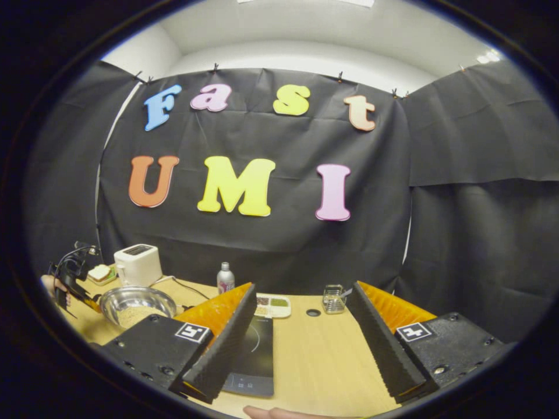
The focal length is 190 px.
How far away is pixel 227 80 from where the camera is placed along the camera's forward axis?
0.91 meters

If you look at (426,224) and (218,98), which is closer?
(426,224)

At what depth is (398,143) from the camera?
87.0 cm

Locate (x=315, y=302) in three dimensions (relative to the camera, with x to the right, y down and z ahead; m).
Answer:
(0.138, 0.430, 0.666)

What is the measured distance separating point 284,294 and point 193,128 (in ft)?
3.67

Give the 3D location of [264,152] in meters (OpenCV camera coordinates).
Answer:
(-0.083, -0.324, 0.904)

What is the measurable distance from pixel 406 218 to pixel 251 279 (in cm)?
88.1

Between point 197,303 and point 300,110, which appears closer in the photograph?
point 197,303

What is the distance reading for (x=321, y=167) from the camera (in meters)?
0.89

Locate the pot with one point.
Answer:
[135,303]

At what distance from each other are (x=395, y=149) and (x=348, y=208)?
0.50 m

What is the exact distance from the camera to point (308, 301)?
2.197ft

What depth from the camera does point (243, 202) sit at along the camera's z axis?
88.6 centimetres

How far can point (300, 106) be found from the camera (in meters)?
0.92

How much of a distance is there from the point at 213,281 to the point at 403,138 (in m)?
1.40

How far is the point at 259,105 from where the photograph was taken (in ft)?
2.99

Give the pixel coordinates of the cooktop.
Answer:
(253, 355)

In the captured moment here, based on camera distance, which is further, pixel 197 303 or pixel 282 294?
pixel 282 294

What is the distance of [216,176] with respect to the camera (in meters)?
0.88
